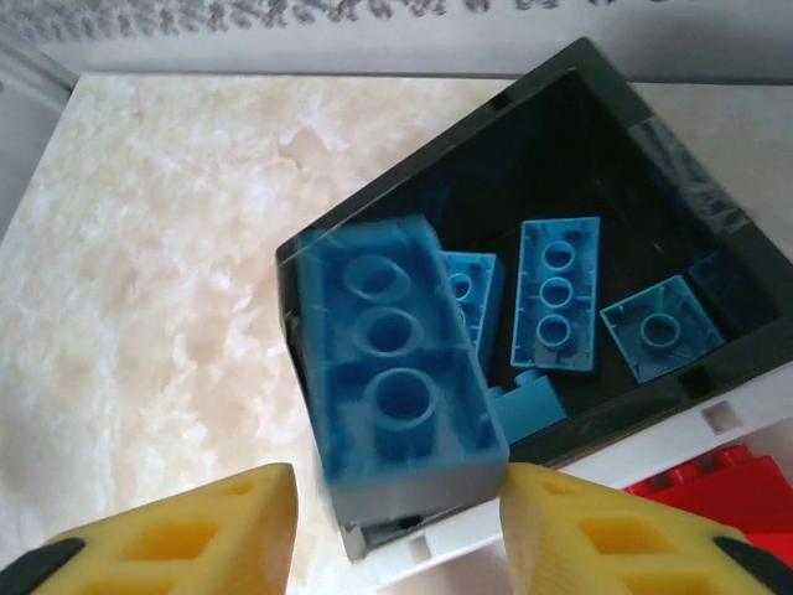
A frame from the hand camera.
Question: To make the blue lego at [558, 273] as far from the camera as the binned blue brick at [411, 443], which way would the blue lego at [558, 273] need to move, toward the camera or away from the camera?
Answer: toward the camera

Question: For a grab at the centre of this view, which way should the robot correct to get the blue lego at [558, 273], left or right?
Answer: right

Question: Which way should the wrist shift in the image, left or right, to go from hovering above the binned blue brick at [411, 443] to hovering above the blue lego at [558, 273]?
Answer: right

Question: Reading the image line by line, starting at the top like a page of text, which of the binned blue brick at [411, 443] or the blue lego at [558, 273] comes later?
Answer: the binned blue brick

